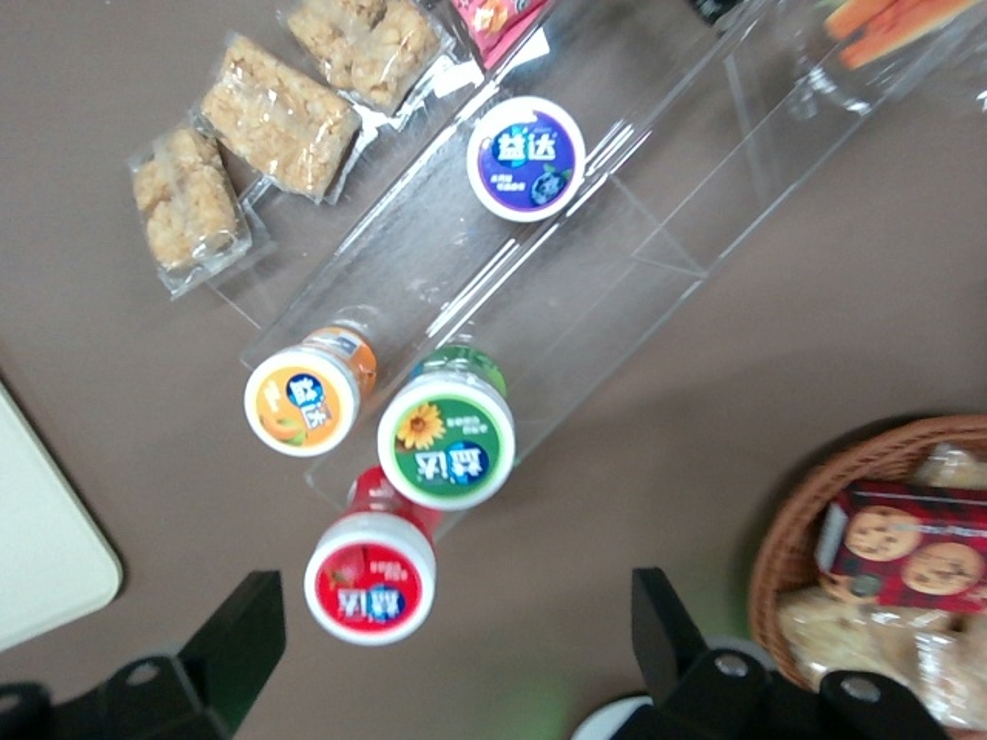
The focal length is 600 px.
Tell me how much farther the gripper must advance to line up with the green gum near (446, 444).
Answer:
The green gum near (446, 444) is 8.5 centimetres ahead.
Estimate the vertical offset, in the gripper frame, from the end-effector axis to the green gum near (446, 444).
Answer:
Looks like 1.3 centimetres up.
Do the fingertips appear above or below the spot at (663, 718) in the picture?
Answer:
In the picture, the fingertips are above the spot at (663, 718).
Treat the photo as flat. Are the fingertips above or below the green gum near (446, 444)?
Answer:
The fingertips appear below the green gum near (446, 444) in the photo.
